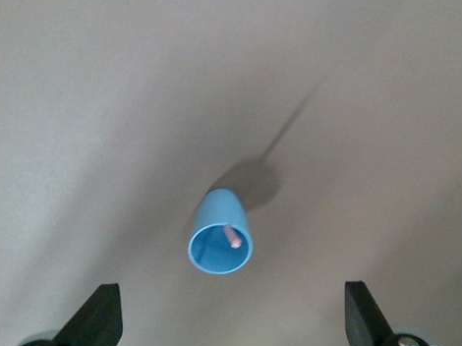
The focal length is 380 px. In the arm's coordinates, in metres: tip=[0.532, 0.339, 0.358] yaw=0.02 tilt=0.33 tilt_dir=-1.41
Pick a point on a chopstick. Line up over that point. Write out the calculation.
Chopstick: pixel (232, 235)
Going straight down, the gripper lands at: (233, 76)
Offset right in the image ≈ -0.009 m
Offset up in the image ≈ -0.191 m
Image right, in the arm's axes = (cos(yaw), sin(yaw)) = (cos(0.02), sin(0.02)) = (1.000, 0.020)
Image up, in the arm's axes = (-sin(yaw), cos(yaw)) = (-0.020, 1.000)
Move = offset right × image right + offset up × image up = -0.009 × (1.000, 0.020) + (-0.191) × (-0.020, 1.000) = (-0.005, -0.191) m
Goal = tip + move = (0.532, 0.339) + (-0.005, -0.191) = (0.527, 0.148) m
Distance to move = √((-0.005)² + (-0.191)²) = 0.191 m
Lined up before the move (within 0.02 m)? 0.191 ≥ 0.02, so no
